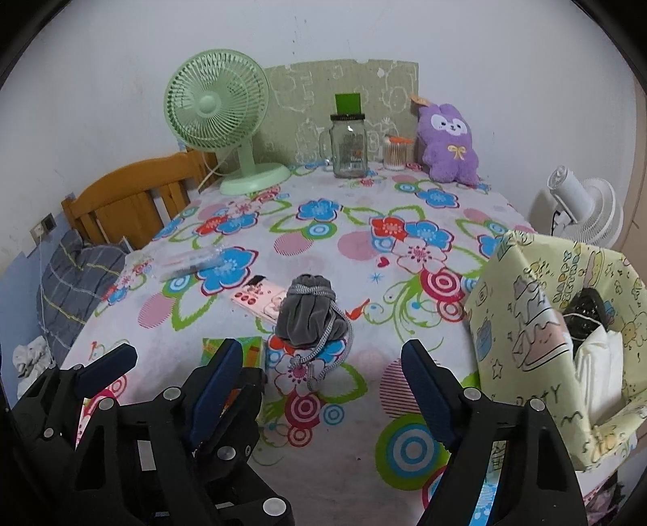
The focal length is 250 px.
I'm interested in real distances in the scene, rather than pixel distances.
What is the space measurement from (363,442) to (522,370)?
4.38 inches

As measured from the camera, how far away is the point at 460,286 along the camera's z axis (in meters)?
0.239

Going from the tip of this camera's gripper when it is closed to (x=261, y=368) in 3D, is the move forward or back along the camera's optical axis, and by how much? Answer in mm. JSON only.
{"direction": "forward", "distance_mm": 45}

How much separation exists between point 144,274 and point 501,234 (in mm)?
555

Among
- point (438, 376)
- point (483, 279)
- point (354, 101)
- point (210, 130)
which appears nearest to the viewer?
point (438, 376)

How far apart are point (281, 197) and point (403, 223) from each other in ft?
0.779

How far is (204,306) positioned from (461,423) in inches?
10.26

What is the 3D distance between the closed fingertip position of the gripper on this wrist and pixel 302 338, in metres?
0.061

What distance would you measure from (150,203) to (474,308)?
94.5cm

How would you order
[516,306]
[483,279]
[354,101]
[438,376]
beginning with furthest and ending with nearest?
[354,101], [483,279], [516,306], [438,376]

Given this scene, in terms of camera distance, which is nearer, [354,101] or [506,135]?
[354,101]

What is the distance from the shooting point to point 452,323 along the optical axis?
0.677 ft

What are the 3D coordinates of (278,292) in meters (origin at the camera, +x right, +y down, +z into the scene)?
(-0.043, 0.015, 0.247)

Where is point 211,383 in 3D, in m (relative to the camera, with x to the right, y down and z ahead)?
(-0.040, 0.039, 0.079)

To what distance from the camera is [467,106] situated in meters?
0.450

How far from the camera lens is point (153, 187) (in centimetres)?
65.2

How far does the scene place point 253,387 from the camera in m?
0.113

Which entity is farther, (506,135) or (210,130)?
(506,135)

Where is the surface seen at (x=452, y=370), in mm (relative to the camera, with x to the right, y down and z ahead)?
(106, 75, 172)

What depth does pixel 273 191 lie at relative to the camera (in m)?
0.486

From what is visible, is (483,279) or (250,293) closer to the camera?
(483,279)

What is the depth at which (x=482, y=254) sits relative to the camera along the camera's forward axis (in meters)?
0.276

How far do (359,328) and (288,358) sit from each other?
6.7 centimetres

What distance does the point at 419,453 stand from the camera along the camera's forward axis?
0.128 meters

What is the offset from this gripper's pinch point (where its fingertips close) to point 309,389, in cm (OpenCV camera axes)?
(-1.0, 4.9, 4.8)

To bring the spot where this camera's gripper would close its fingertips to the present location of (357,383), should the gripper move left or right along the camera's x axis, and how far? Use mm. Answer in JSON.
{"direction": "right", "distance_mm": 26}

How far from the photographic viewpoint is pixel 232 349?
0.337ft
